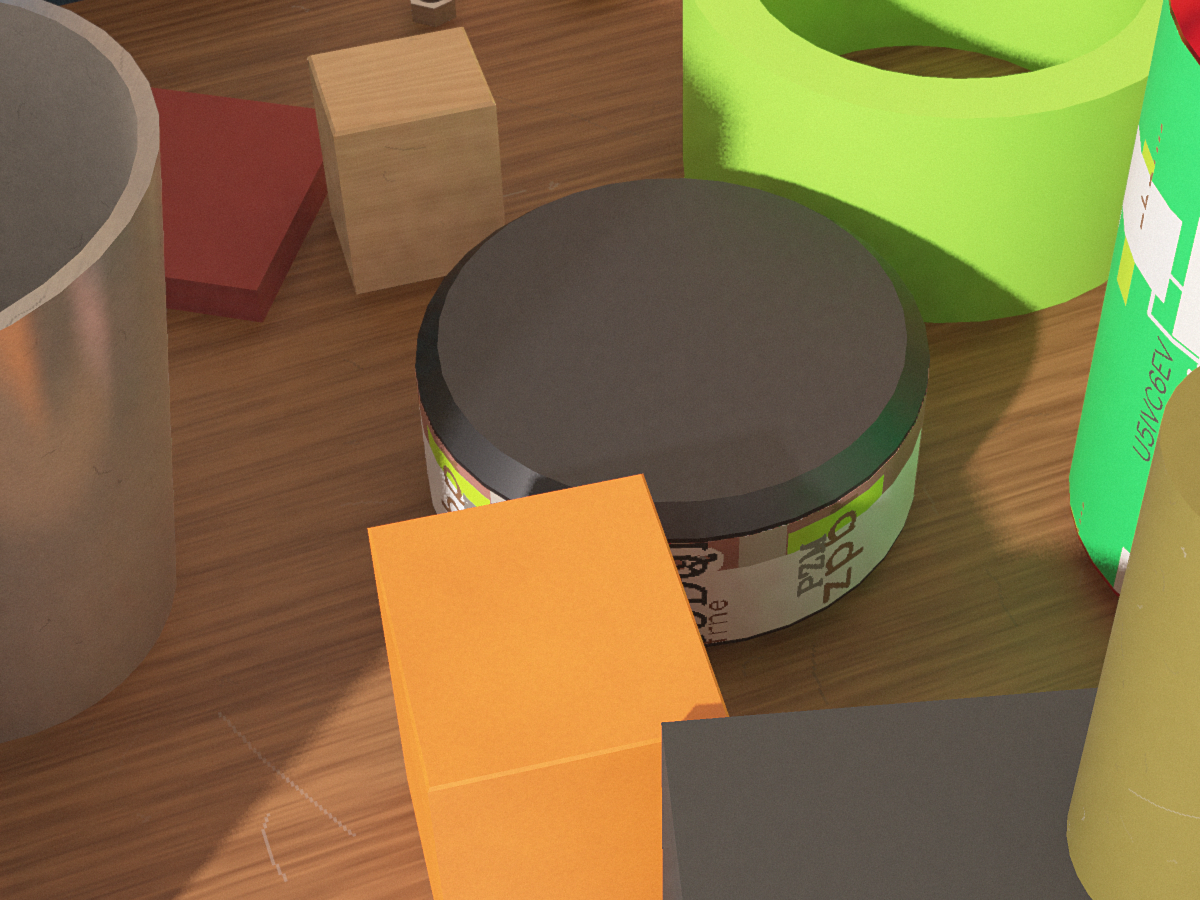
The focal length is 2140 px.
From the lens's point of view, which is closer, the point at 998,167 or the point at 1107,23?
the point at 998,167

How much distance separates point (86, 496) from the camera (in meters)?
0.308

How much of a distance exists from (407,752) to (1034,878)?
0.328 feet

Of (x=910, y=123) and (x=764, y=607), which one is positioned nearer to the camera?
(x=764, y=607)

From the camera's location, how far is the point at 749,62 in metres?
0.380

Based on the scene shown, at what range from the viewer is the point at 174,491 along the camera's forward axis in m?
0.377

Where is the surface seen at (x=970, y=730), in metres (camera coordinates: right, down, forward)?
(0.045, 0.034, 0.258)

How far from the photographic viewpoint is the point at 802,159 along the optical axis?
38.5 cm

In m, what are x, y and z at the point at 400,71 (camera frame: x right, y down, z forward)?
(-0.037, -0.070, 0.394)

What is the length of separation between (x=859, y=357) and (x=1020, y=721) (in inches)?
3.91

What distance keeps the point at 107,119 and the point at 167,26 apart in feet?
0.535

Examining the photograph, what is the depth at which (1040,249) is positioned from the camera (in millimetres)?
391

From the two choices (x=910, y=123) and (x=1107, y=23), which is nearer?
(x=910, y=123)

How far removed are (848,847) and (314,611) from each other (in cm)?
13.5

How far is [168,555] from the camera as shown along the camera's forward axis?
34.8 cm

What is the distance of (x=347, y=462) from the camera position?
381mm

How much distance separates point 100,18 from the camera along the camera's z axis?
1.561 ft

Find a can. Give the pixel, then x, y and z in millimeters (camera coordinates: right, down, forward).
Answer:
[688,385], at (14, -10, 342)
